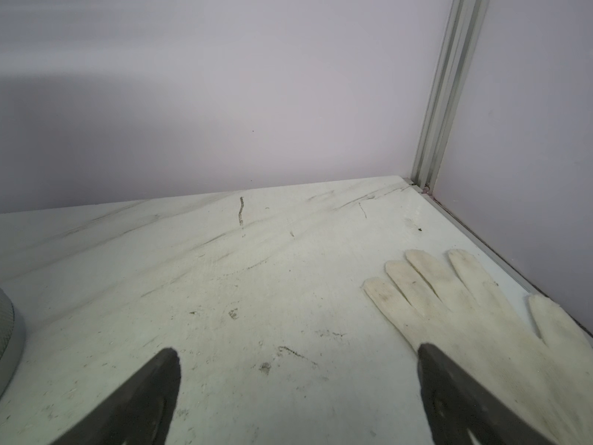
Question: Checking: how far is pixel [335, 112] from my camera right now?
Answer: 39.4 centimetres

Question: Say the depth of pixel [74, 156].
Answer: 36.1 centimetres

Question: how far between pixel [74, 156] and pixel [391, 80]
Answer: 48.7 centimetres

Question: Pixel [96, 402] and pixel [208, 109]: which is further from the camera?
Answer: pixel [208, 109]

Question: Is the gap between the camera and pixel [391, 80] smaller than 20 centimetres? (Y/N)
Answer: N

Question: Estimate the real-world distance between pixel [261, 28] and pixel [335, 112].
Answer: 15.0 centimetres

